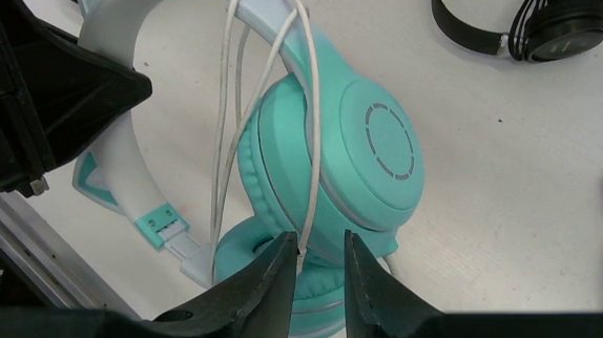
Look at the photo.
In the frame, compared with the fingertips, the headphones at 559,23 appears higher.
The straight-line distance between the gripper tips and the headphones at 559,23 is 33 cm.
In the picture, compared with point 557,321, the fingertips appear higher.
